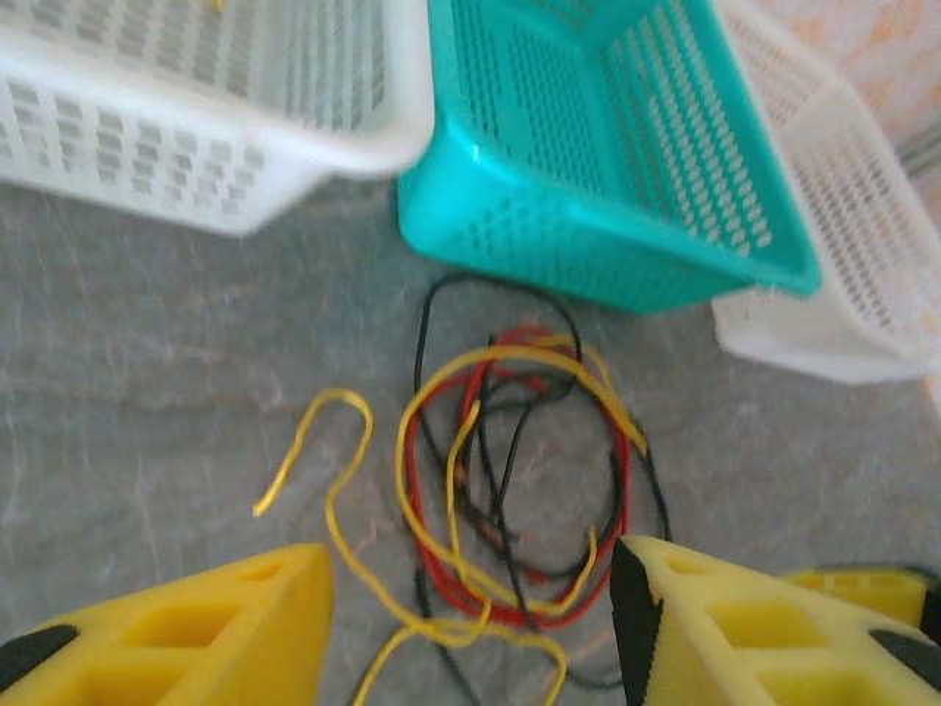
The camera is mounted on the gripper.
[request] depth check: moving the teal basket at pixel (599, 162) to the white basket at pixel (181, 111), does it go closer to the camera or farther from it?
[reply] closer
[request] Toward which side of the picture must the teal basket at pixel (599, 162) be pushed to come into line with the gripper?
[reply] left
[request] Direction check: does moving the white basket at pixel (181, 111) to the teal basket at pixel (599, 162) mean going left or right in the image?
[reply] right
